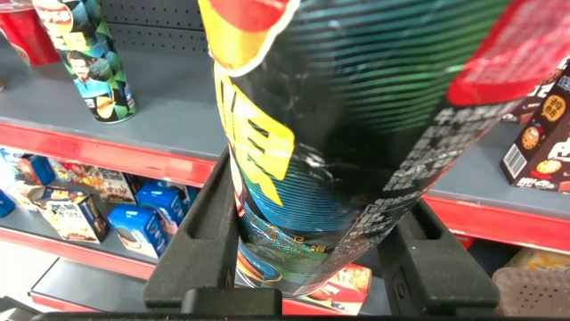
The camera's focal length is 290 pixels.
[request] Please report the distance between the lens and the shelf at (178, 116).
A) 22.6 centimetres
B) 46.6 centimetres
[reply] B)
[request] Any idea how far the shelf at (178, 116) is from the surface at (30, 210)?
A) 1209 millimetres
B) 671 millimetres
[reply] B)
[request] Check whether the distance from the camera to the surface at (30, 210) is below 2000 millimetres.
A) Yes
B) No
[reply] A)
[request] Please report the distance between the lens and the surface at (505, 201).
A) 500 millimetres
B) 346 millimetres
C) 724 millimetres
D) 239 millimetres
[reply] B)
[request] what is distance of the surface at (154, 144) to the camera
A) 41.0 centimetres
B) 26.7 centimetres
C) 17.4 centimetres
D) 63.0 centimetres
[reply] A)
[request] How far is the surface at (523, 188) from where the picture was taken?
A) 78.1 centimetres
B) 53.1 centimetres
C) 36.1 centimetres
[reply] C)
